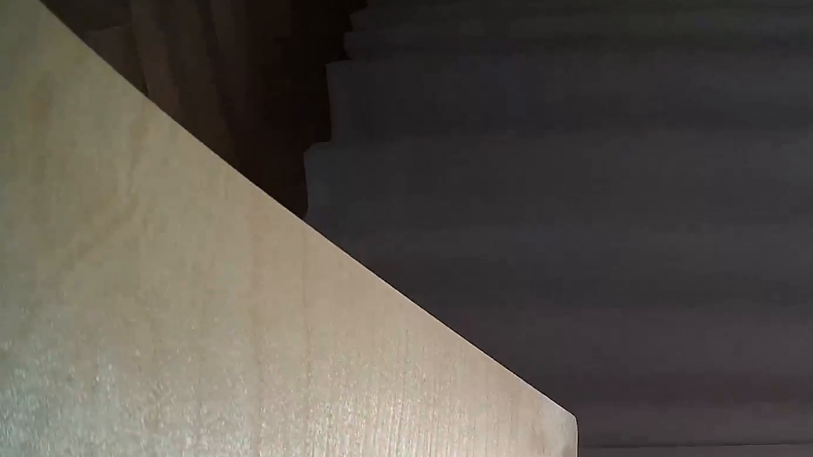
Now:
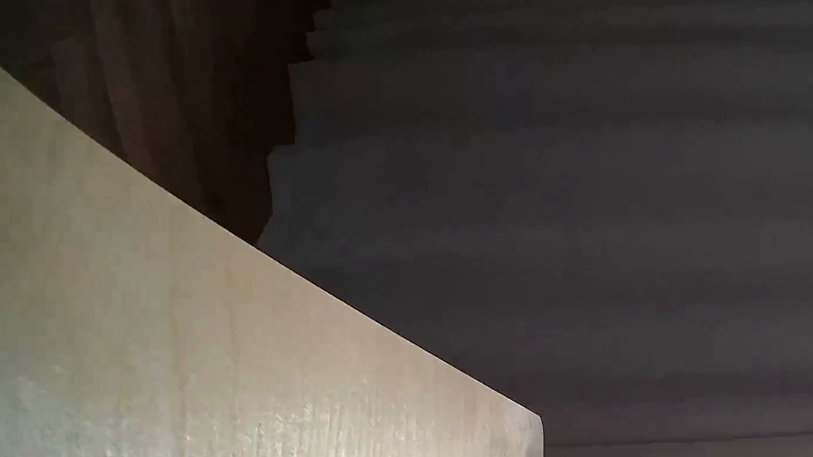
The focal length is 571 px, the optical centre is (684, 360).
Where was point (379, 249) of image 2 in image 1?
[412, 248]
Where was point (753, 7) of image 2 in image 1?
[786, 15]
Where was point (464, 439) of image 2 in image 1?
[509, 435]
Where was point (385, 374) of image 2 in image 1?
[442, 369]
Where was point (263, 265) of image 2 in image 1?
[337, 258]
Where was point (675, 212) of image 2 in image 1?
[705, 218]
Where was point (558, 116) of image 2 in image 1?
[591, 120]
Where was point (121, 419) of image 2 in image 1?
[201, 404]
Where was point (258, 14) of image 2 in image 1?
[295, 13]
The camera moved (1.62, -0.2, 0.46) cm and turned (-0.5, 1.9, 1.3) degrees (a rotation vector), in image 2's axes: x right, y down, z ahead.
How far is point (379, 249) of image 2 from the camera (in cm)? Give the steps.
In image 1: (412, 248)
Lens distortion: too large to triangulate
Depth ≈ 114.2 cm
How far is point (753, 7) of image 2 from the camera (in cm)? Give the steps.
In image 1: (786, 15)
Lens distortion: too large to triangulate
Depth ≈ 131.4 cm
